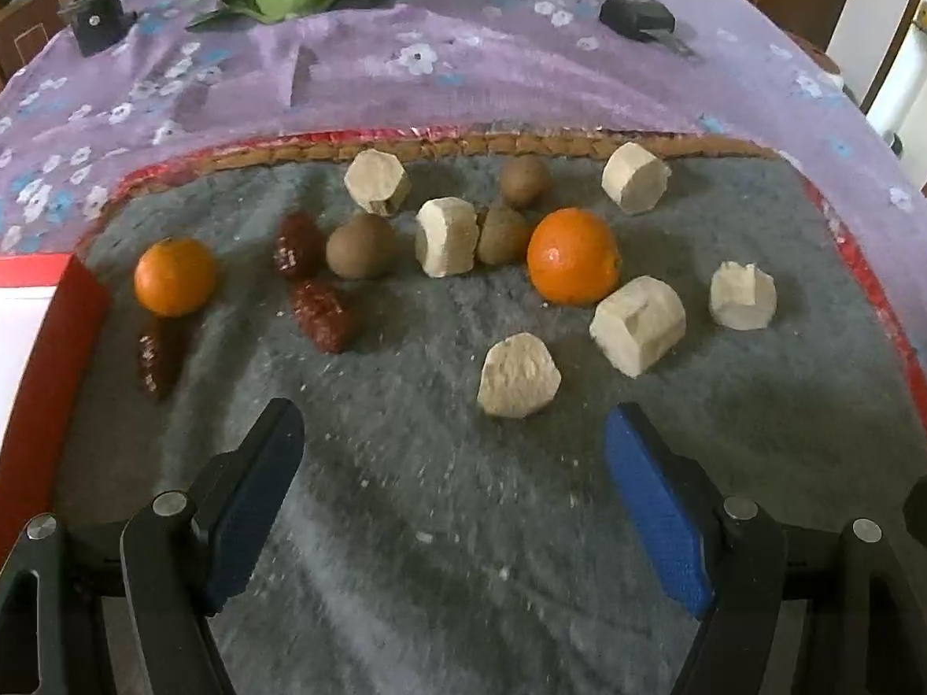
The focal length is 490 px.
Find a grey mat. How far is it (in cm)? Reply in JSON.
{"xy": [428, 485], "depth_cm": 13.8}
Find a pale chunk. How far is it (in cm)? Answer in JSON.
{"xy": [520, 376], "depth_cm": 14.6}
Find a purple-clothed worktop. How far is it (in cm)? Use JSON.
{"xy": [459, 36], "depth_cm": 28.1}
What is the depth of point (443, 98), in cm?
24.7
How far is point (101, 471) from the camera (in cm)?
12.9
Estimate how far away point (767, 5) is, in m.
1.001
